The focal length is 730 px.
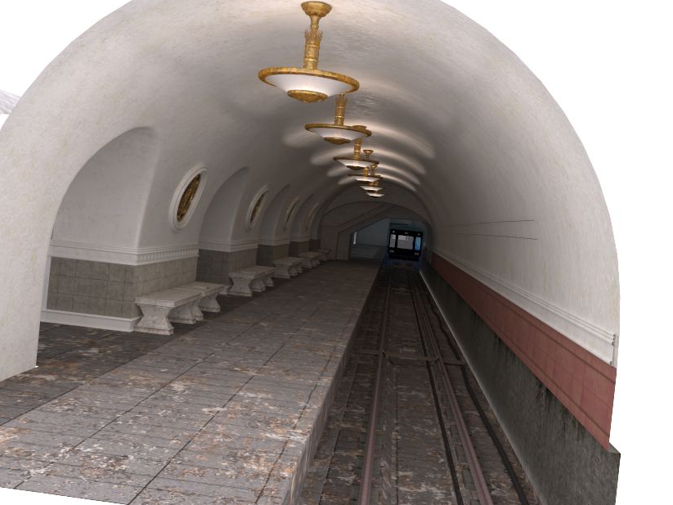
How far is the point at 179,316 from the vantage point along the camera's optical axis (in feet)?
39.1

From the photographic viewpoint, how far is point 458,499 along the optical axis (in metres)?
8.39

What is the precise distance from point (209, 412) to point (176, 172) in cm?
522

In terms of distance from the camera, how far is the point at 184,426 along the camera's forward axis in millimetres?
6365

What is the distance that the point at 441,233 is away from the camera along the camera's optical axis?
1122 inches

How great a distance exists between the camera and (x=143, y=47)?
7075 mm

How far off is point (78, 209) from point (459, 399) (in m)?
7.25

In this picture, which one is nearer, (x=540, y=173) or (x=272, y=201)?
(x=540, y=173)

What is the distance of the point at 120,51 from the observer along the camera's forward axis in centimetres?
686

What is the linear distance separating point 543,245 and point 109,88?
523 cm

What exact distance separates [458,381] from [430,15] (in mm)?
9582

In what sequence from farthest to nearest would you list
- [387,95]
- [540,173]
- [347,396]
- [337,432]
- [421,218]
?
1. [421,218]
2. [347,396]
3. [387,95]
4. [337,432]
5. [540,173]

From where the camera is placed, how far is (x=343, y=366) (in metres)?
11.0

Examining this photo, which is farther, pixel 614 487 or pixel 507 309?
pixel 507 309

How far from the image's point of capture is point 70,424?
6.08 meters

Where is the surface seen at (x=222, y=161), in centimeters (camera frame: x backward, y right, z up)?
(-1306, -207, 164)

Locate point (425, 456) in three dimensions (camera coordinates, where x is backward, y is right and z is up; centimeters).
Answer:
(-996, 121, -277)

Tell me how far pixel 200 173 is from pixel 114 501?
26.3 feet

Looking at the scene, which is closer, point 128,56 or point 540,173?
point 128,56

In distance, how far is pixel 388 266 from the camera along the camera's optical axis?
142 feet

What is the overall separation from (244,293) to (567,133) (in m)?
11.5

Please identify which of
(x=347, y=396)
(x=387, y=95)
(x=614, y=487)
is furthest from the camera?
(x=347, y=396)

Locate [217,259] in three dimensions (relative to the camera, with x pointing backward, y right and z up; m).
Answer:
(-16.60, -2.73, -0.17)
